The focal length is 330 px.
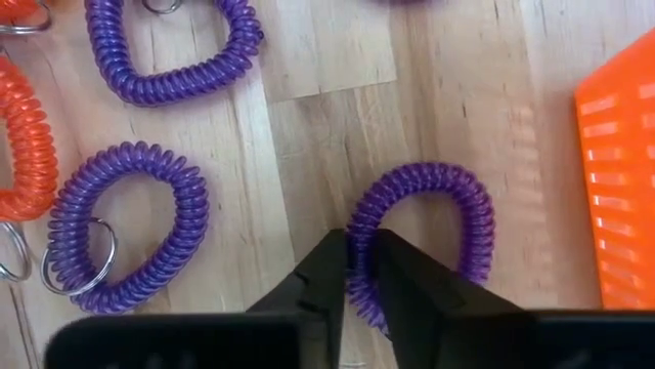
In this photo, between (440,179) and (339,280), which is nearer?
(339,280)

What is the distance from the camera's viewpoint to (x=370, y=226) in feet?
0.343

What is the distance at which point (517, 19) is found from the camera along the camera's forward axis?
109 mm

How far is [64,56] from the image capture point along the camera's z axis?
0.109 meters

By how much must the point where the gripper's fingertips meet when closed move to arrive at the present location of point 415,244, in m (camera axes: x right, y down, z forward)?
(0.017, 0.002, 0.003)

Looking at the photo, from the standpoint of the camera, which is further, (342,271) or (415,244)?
(415,244)

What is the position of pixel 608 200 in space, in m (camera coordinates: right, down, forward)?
(0.081, 0.005, 0.097)

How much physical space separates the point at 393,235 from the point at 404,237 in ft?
0.050

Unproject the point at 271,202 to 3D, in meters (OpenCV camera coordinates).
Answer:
(-0.021, 0.006, 0.111)

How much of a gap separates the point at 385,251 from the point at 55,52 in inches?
4.88

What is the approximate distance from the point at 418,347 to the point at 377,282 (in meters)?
0.037

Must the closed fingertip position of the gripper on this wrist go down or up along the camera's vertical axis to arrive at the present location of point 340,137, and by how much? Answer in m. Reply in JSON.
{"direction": "up", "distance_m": 0.034}

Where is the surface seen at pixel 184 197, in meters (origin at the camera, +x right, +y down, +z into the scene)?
(-0.046, 0.004, 0.103)

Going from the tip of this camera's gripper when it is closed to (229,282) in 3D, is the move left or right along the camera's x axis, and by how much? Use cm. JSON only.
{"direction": "left", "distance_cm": 4.6}

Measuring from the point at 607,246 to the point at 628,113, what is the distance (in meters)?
0.042

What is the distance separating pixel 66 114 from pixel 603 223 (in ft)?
0.579

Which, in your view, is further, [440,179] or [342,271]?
[440,179]

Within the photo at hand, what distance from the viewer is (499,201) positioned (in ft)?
0.367

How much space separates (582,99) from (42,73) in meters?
0.175

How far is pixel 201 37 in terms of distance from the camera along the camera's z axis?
109 millimetres

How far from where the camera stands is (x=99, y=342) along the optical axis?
1.35 inches

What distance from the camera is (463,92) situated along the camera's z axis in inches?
4.33

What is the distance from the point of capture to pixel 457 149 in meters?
0.111

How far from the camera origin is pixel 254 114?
0.110 metres

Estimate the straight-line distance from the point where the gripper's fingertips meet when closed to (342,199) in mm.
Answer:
16
